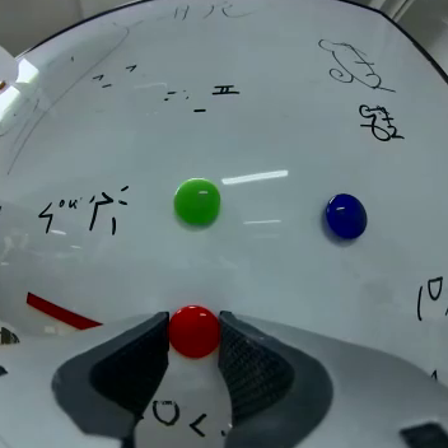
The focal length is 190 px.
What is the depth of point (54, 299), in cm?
12.0
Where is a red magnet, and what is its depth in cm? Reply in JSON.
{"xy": [195, 330], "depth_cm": 10.5}
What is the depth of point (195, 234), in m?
0.119
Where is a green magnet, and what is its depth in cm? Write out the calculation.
Position in the image: (199, 203)
Edges: (197, 178), (197, 225)
Size in pixels = 225 − 178 = 47 px
Real size ≈ 3.0 cm
Depth = focal length × real size / size in pixels = 190 × 3.0 / 47 = 12.1 cm
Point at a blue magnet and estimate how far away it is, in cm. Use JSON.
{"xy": [345, 217], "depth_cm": 10.1}
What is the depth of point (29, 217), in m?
0.146
